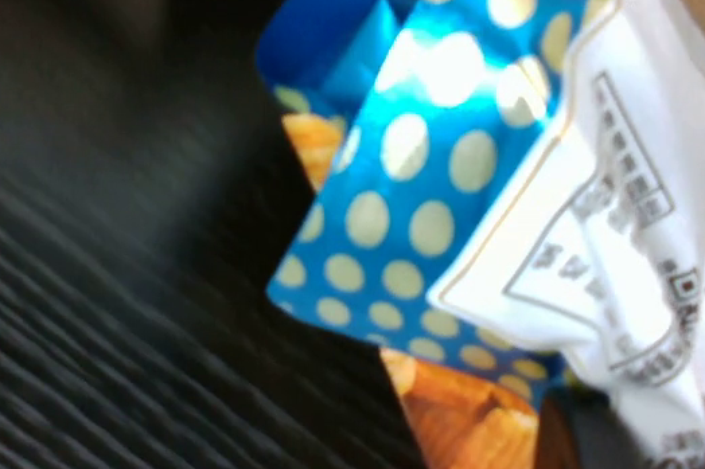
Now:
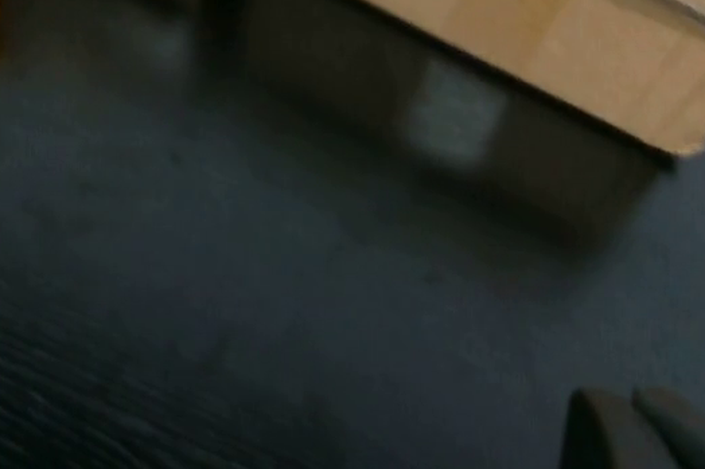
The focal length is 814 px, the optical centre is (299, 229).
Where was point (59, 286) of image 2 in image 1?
out of view
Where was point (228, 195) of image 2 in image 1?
out of view
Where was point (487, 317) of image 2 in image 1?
out of view
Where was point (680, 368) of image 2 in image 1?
out of view
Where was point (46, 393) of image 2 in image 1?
out of view
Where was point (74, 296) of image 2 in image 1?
out of view
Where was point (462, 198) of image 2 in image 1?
out of view
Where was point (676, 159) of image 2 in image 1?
out of view
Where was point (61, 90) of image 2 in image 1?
out of view
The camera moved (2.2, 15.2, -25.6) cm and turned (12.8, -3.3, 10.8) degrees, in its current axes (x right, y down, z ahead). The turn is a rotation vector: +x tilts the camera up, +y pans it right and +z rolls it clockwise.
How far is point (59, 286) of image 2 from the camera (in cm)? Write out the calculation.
Same point in image 1: out of view, so can't triangulate
Estimated depth ≈ 35.2 cm
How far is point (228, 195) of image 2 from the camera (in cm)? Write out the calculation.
Same point in image 1: out of view, so can't triangulate
Estimated depth ≈ 39.1 cm
